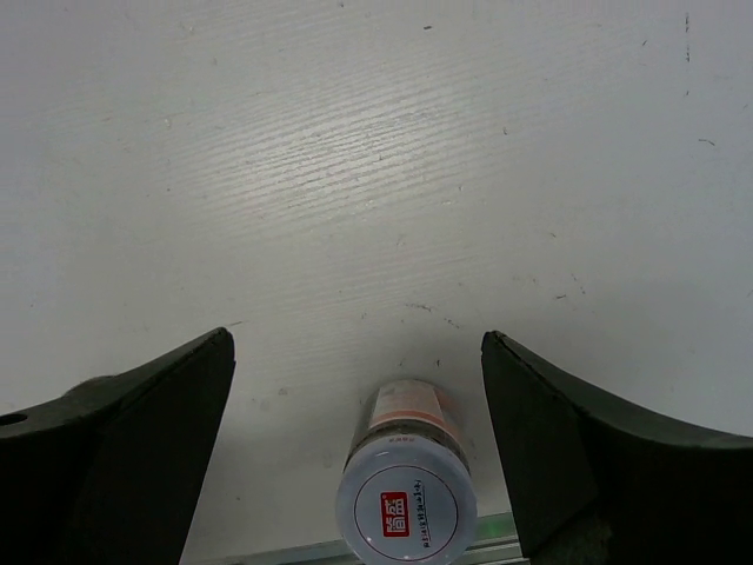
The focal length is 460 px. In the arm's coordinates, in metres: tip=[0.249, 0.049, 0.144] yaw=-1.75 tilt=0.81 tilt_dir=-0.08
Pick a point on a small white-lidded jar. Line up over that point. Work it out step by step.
Small white-lidded jar: at (406, 499)
Where the gripper would land: (389, 299)
Error right in the picture ~ 0.016 m
Error up in the picture ~ -0.074 m
Picture right, in the arm's axes = (cos(yaw), sin(yaw)) = (cos(-1.75), sin(-1.75)) = (-0.178, -0.984)
Picture up, in the arm's axes = (-sin(yaw), cos(yaw)) = (0.984, -0.178)
Move = error right * picture right + error up * picture up = 0.016 * (-0.178, -0.984) + (-0.074) * (0.984, -0.178) = (-0.076, -0.003) m
Goal = tip + move = (0.249, 0.049) + (-0.076, -0.003) = (0.173, 0.046) m
Distance to move = sqrt((-0.076)**2 + (-0.003)**2) = 0.076 m
Lined up before the move (within 0.02 m)? 0.076 >= 0.02, so no
